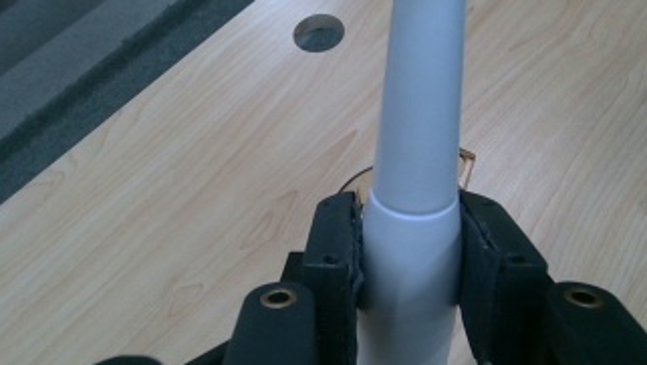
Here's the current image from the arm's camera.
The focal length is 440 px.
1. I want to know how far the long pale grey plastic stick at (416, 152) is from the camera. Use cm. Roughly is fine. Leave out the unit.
8
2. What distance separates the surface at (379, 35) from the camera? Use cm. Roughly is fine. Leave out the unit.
41
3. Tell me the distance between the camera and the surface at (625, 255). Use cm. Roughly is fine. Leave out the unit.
28
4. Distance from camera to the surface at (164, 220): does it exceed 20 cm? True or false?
true
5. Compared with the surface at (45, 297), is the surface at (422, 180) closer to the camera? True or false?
true
